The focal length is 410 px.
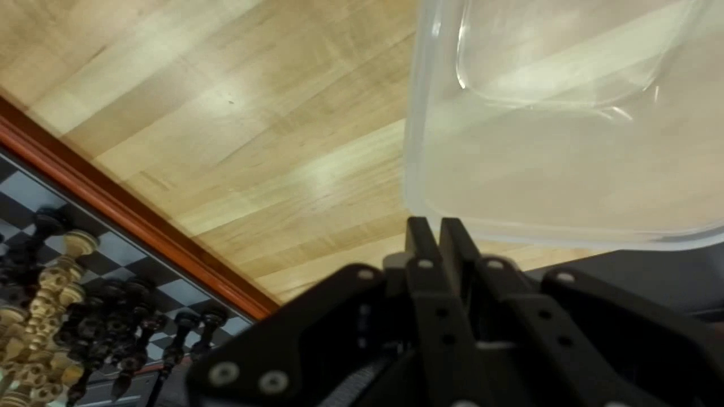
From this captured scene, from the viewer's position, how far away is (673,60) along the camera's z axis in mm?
240

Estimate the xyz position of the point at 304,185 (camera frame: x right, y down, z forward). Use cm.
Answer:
(-4.6, -1.5, 32.8)

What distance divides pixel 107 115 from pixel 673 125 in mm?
384

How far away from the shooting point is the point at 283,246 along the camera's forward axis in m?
0.39

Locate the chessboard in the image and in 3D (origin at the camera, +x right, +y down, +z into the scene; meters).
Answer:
(115, 249), at (-0.223, 0.041, 0.375)

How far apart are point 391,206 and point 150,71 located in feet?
0.64

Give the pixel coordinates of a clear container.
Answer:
(566,136)

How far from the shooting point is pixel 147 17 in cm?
24.2

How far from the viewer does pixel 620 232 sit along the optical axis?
0.34 metres

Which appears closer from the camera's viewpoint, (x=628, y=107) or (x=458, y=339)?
(x=458, y=339)

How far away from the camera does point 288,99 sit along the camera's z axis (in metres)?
0.27

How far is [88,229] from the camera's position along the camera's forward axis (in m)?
0.35

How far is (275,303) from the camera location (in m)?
0.46

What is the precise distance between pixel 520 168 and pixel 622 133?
0.221 feet

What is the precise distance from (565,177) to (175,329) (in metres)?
0.41

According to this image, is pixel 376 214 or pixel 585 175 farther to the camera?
pixel 376 214

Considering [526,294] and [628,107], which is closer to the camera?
[526,294]

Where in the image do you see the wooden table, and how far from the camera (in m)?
(205, 136), 0.301 m

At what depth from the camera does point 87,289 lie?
1.363 feet

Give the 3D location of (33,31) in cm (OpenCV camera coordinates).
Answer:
(-20.1, -10.5, 25.3)
